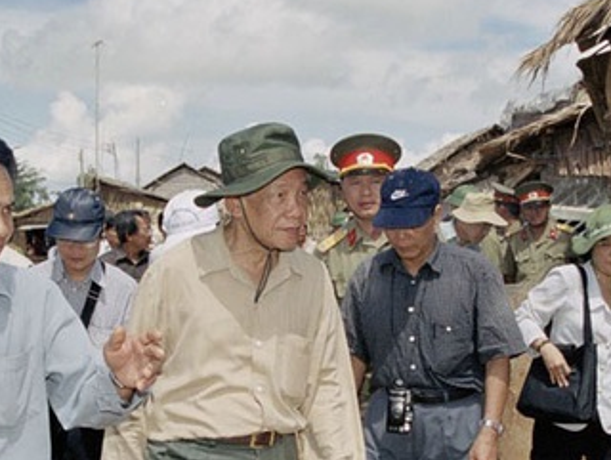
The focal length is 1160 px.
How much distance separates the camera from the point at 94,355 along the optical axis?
10.5ft

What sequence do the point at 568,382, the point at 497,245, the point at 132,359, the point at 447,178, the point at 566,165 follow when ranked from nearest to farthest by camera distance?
the point at 132,359
the point at 568,382
the point at 497,245
the point at 566,165
the point at 447,178

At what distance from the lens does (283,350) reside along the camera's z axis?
3.68m

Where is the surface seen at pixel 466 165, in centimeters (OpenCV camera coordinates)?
(265, -105, 1967)

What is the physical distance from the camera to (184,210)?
630cm

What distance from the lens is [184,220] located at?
248 inches

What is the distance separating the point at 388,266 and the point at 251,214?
155 cm

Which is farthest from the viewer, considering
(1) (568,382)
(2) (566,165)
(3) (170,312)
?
(2) (566,165)

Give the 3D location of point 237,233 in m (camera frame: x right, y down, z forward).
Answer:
(-0.22, 0.01, 3.72)

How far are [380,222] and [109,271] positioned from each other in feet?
5.16

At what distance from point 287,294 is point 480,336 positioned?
137 cm

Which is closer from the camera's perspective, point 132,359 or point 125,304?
point 132,359

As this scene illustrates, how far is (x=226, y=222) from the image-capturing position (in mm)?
3784

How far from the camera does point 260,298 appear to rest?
3.66 m

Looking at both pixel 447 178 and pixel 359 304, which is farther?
pixel 447 178

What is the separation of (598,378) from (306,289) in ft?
8.56

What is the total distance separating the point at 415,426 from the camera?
15.8 ft

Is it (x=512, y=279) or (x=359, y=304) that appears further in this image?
(x=512, y=279)

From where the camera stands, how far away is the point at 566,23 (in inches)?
334

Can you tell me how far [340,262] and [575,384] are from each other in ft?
5.25

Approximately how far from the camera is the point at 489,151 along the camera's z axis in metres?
15.9

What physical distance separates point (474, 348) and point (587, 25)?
4.12 meters

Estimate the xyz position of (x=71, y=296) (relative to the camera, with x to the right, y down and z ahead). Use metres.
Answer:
(-1.14, 0.32, 5.59)
